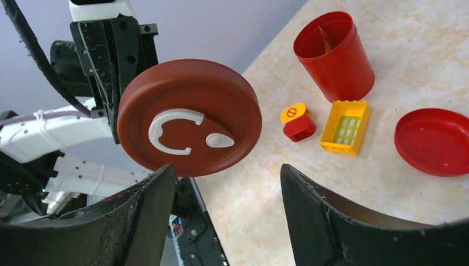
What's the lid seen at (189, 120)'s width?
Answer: 10.4cm
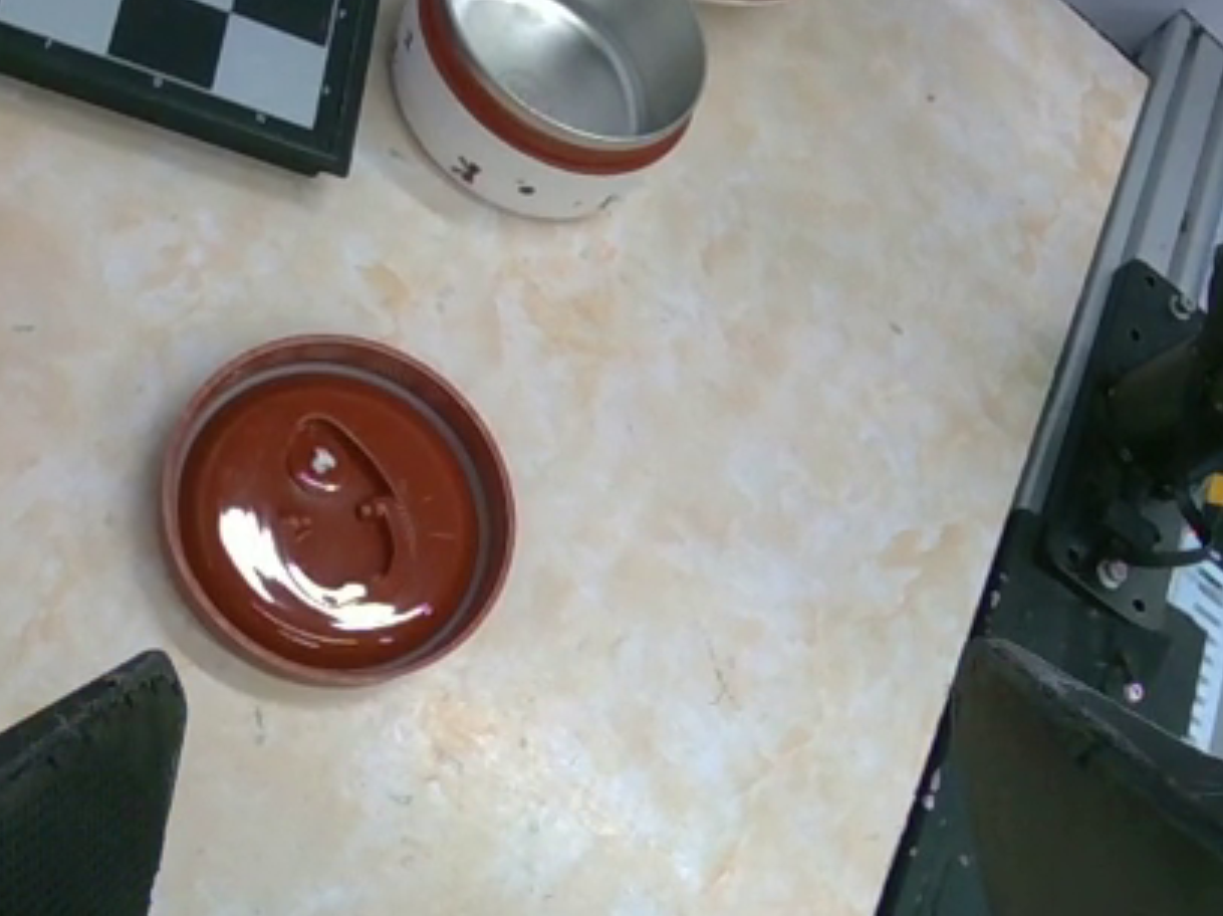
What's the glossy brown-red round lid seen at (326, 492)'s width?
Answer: 10.2cm
